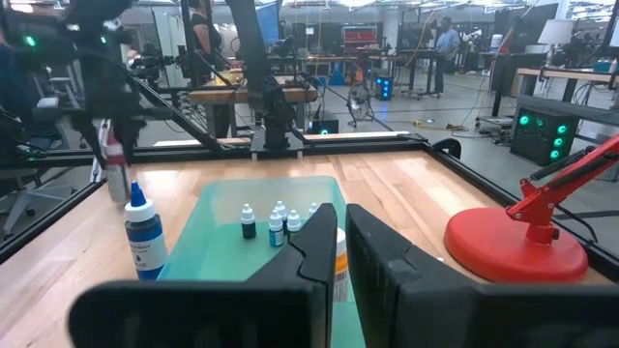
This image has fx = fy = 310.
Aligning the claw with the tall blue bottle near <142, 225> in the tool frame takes 16.1 cm left and 8.5 cm down.
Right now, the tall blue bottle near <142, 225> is 23.6 cm from the gripper tips.
